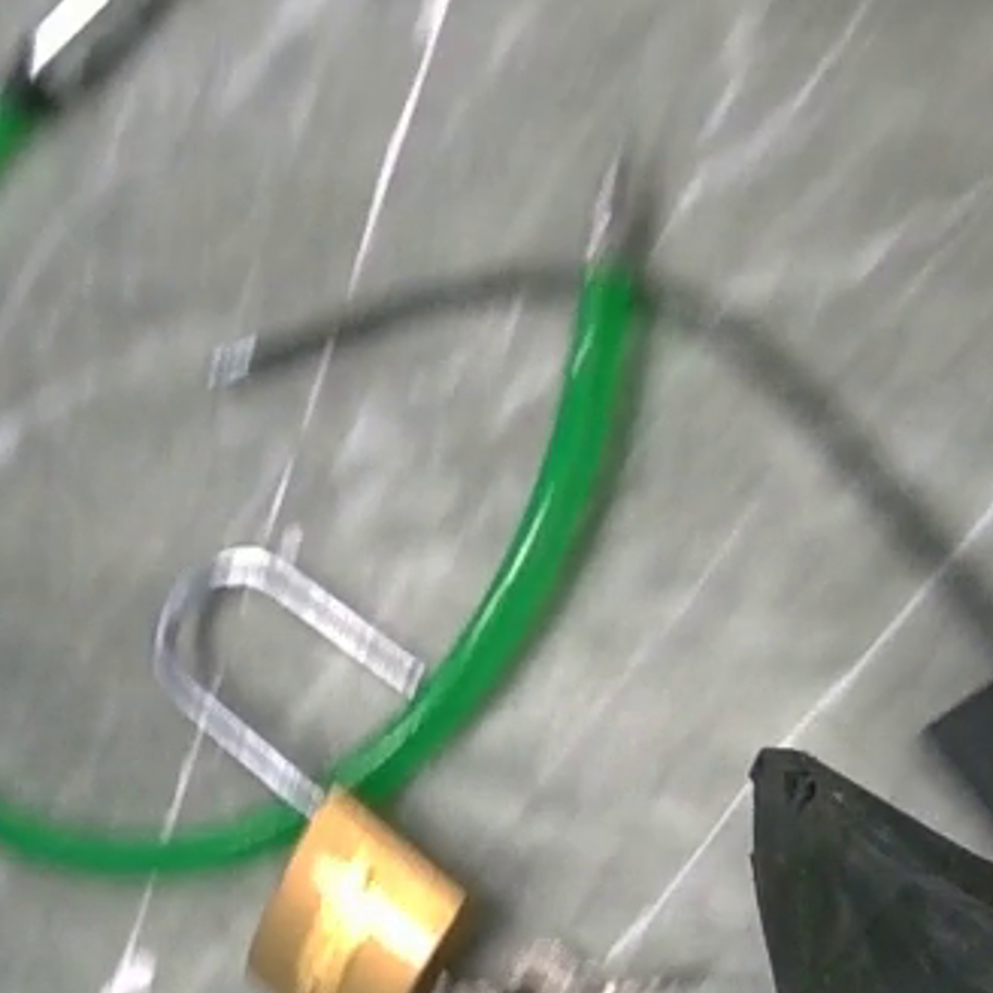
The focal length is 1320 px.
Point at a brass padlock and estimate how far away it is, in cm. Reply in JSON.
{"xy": [358, 930], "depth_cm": 30.9}
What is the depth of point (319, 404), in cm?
37.1
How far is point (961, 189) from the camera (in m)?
0.30
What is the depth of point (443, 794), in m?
0.33
